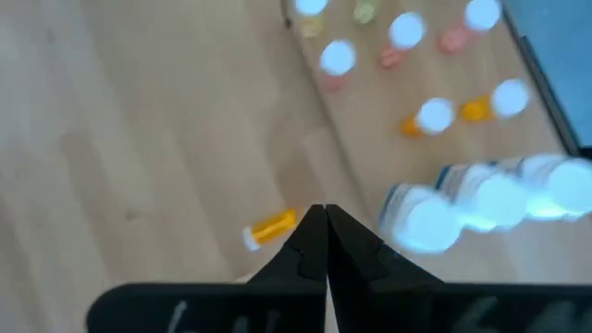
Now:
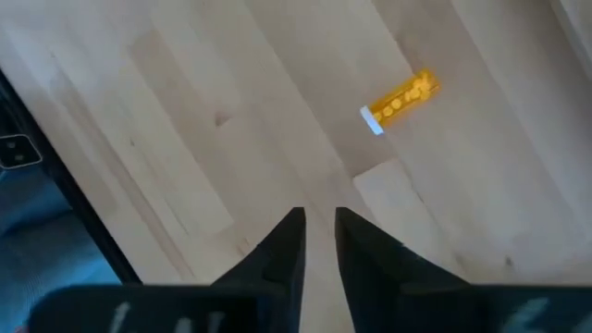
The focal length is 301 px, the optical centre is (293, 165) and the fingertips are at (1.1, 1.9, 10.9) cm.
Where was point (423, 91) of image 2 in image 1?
[288, 224]
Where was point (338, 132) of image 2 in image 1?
[224, 243]
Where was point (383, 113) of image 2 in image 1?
[260, 234]
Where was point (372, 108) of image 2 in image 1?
[253, 229]
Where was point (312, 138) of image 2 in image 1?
[202, 245]
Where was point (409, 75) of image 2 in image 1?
[282, 209]
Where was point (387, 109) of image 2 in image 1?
[262, 232]
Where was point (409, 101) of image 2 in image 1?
[278, 229]
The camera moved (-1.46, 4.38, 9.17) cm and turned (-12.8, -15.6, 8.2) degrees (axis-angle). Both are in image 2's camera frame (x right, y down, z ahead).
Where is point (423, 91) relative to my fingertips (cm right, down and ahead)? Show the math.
Same point in image 1: (288, 224)
Lens distortion: small
Corrected for the turn = (288, 224) rotated by (12.8, 15.6, -8.2) degrees = (375, 151)
Parallax in y = 151 - 91 = 60 px
Pixels from centre = 151 - 165 = -14 px
Depth = (focal length · move down - pixels from centre · move ahead) / parallax = (301 · 4.38 - (-14) · 9.17) / 60 = (1318.38 - (-128.38)) / 60 = 1446.76 / 60 = 24.1 cm
Right of the camera ≈ 10.5 cm
Down from the camera ≈ -6.1 cm
Offset = (right, down, depth) - fingertips = (10.5, -6.1, 24.1) - (1.1, 1.9, 10.9) = (9.4, -8.0, 13.2) cm
If I closed now, would that point be between the fingertips? no
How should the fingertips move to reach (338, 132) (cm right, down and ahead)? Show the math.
Same point in image 1: (224, 243)
Lens distortion: small
Corrected for the turn = (224, 243) rotated by (12.8, 15.6, -8.2) degrees = (315, 176)
Parallax in y = 176 - 132 = 44 px
Pixels from centre = 176 - 165 = 11 px
Depth = (focal length · move down - pixels from centre · move ahead) / parallax = (301 · 4.38 - 11 · 9.17) / 44 = (1318.38 - 100.87) / 44 = 1217.51 / 44 = 27.7 cm
Right of the camera = (x - centre x) · depth / focal length = (338 - 293) · 27.7 / 301 = 4.1 cm
Down from the camera = (y - centre y) · depth / focal length = (132 - 165) · 27.7 / 301 = -3.0 cm
Offset = (right, down, depth) - fingertips = (4.1, -3.0, 27.7) - (1.1, 1.9, 10.9) = (3.0, -4.9, 16.8) cm
If I closed now, would that point be between the fingertips? no
